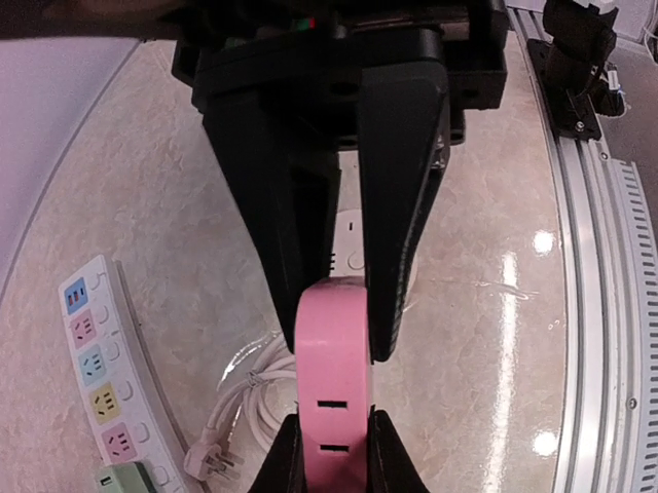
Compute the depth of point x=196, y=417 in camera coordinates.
The depth is 11.4 inches.
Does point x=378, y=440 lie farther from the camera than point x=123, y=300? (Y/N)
N
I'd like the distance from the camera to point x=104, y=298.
12.6 inches or so.
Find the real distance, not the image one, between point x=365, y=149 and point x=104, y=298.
My estimate is 13.7 inches.
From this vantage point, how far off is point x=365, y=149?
Point x=365, y=149 sits about 3.1 inches away.
